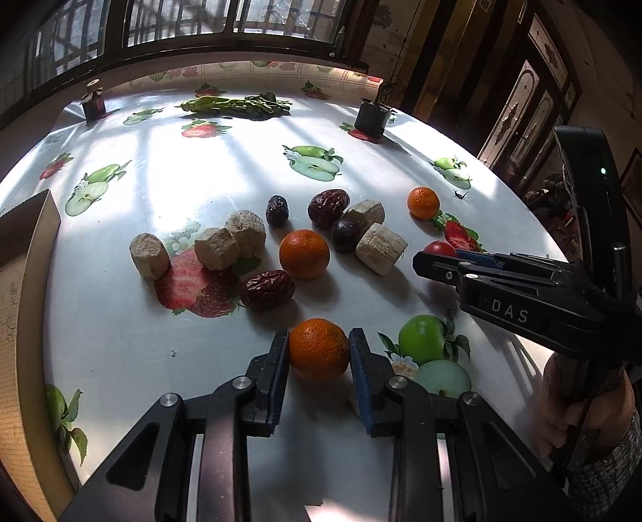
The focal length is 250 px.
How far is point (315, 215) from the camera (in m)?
0.188
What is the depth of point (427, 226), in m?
0.242
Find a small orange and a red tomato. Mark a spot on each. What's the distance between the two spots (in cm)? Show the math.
Small orange: pixel (319, 352), depth ≈ 10.5 cm
Red tomato: pixel (444, 245), depth ≈ 18.3 cm
Difference across the image ≈ 11.7 cm
Depth difference = 18.3 − 10.5 = 7.8 cm
Distance = √(difference across the image² + depth difference²) = √(11.7² + 7.8²) = 14.1 cm
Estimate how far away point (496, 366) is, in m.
0.153
